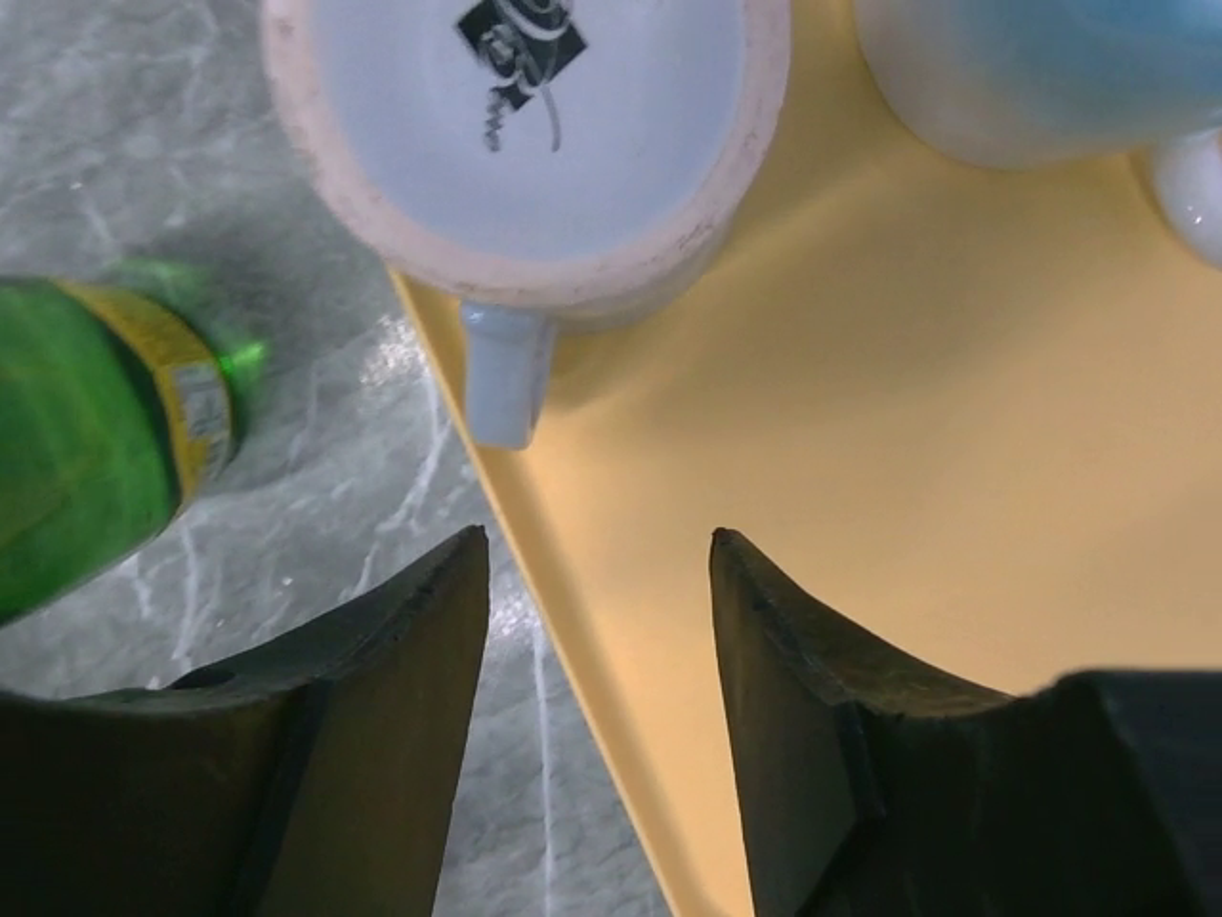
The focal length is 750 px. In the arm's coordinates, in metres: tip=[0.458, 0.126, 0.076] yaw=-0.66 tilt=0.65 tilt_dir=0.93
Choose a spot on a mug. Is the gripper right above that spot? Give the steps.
Mug: pixel (548, 161)
Spot straight below the gripper: (612, 473)
Error right in the image ≈ -0.003 m
Error up in the image ≈ 0.067 m
Image right, in the arm's axes = (cos(yaw), sin(yaw)) = (cos(-0.66), sin(-0.66)) = (0.790, -0.613)
Image up, in the arm's axes = (-sin(yaw), cos(yaw)) = (0.613, 0.790)
Move = error right · image right + error up · image up = -0.003 · (0.790, -0.613) + 0.067 · (0.613, 0.790) = (0.039, 0.055) m
New position = tip + move = (0.458, 0.126) + (0.039, 0.055) = (0.497, 0.181) m
Distance to move = √(0.039² + 0.055²) = 0.067 m
Lined up (within 0.02 m)? 0.067 ≥ 0.02, so no
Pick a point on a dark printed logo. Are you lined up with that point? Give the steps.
Dark printed logo: pixel (524, 39)
Spot straight below the gripper: (612, 473)
Error right in the image ≈ -0.007 m
Error up in the image ≈ 0.084 m
Image right, in the arm's axes = (cos(yaw), sin(yaw)) = (cos(-0.66), sin(-0.66)) = (0.790, -0.613)
Image up, in the arm's axes = (-sin(yaw), cos(yaw)) = (0.613, 0.790)
Move = error right · image right + error up · image up = -0.007 · (0.790, -0.613) + 0.084 · (0.613, 0.790) = (0.046, 0.071) m
New position = tip + move = (0.458, 0.126) + (0.046, 0.071) = (0.504, 0.197) m
Distance to move = √(0.046² + 0.071²) = 0.085 m
Lined up (within 0.02 m)? 0.085 ≥ 0.02, so no
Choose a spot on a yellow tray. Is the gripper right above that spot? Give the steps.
Yellow tray: pixel (940, 373)
Spot straight below the gripper: (612, 473)
Error right in the image ≈ 0.088 m
Error up in the image ≈ 0.027 m
Image right, in the arm's axes = (cos(yaw), sin(yaw)) = (cos(-0.66), sin(-0.66)) = (0.790, -0.613)
Image up, in the arm's axes = (-sin(yaw), cos(yaw)) = (0.613, 0.790)
Move = error right · image right + error up · image up = 0.088 · (0.790, -0.613) + 0.027 · (0.613, 0.790) = (0.086, -0.033) m
New position = tip + move = (0.458, 0.126) + (0.086, -0.033) = (0.544, 0.093) m
Distance to move = √(0.086² + (-0.033)²) = 0.092 m
Lined up (within 0.02 m)? 0.092 ≥ 0.02, so no
